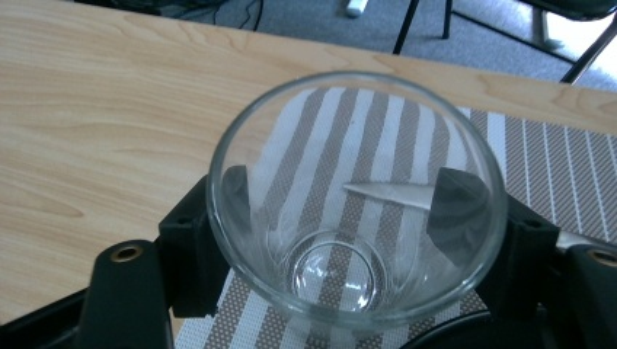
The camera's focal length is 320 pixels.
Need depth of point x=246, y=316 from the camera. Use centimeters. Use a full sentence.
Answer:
Point x=246, y=316 appears at a camera distance of 15.4 cm.
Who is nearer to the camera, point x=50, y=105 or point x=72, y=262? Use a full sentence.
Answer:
From the camera's viewpoint, the closer of point x=50, y=105 and point x=72, y=262 is point x=72, y=262.
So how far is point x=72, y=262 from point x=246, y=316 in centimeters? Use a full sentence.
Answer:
Measured in 3D, the distance from point x=72, y=262 to point x=246, y=316 is 10.3 cm.
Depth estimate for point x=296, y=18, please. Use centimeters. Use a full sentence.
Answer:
The camera sees point x=296, y=18 at a depth of 135.5 cm.
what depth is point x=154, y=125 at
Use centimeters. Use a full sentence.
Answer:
The camera sees point x=154, y=125 at a depth of 22.1 cm.
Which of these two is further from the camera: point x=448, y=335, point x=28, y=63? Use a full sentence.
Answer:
Between point x=448, y=335 and point x=28, y=63, the object deeper in the scene is point x=28, y=63.
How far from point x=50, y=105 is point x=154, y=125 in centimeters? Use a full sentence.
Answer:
The segment joining point x=154, y=125 and point x=50, y=105 has a length of 9.0 cm.
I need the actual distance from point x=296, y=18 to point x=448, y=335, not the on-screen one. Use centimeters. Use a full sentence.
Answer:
Point x=296, y=18 and point x=448, y=335 are 143.6 cm apart.
